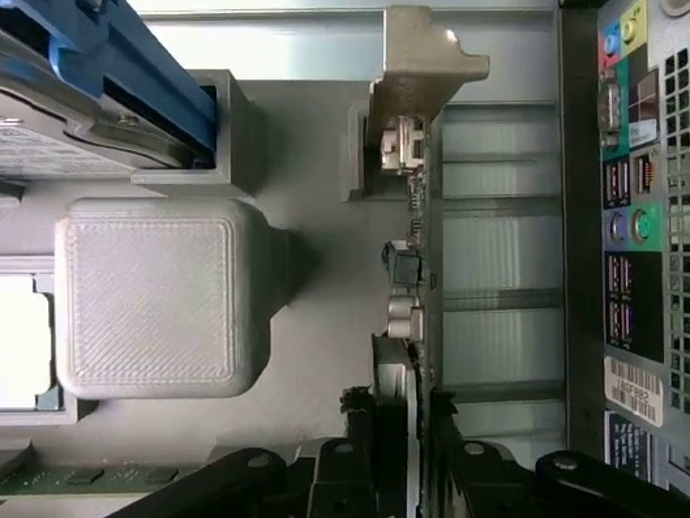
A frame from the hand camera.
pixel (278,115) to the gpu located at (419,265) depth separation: 7.0 centimeters
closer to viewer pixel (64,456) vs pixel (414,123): pixel (414,123)
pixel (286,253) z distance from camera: 20.4 centimeters
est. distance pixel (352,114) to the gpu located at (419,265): 6.2 centimeters
